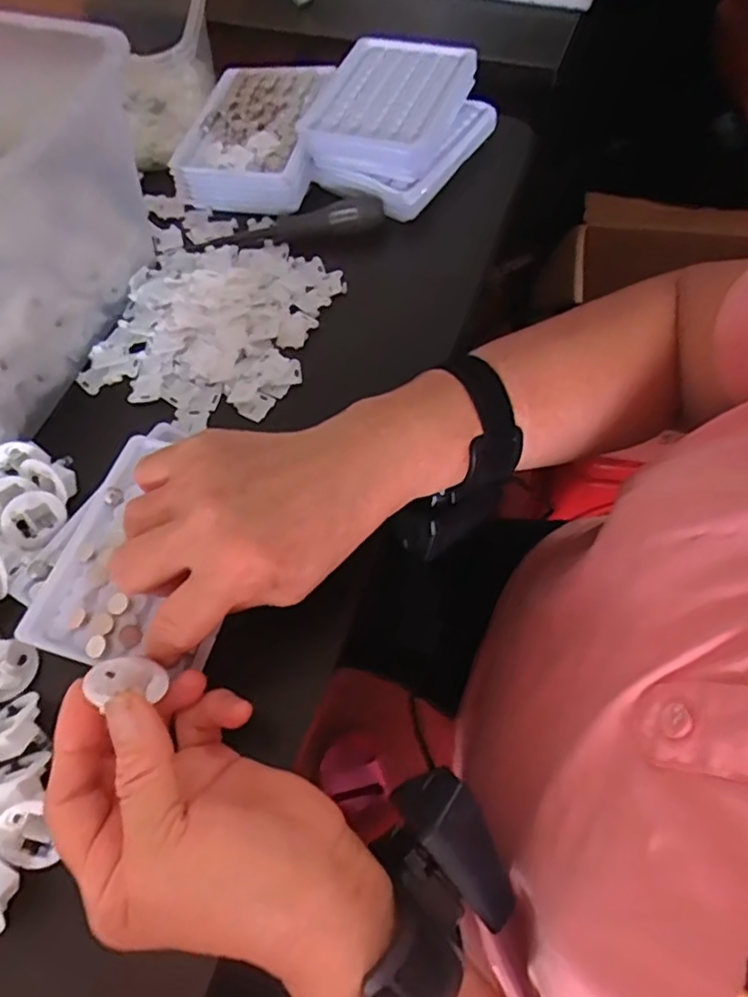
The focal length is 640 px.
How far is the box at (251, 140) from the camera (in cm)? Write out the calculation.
Edges: (178, 192), (334, 68)
True size ≈ 15.6 cm
Apparent size = √((334 − 178)² + (192 − 68)²) = 199 px
Depth = focal length × true size ÷ apparent size = 640 × 15.6 ÷ 199 = 50.2 cm
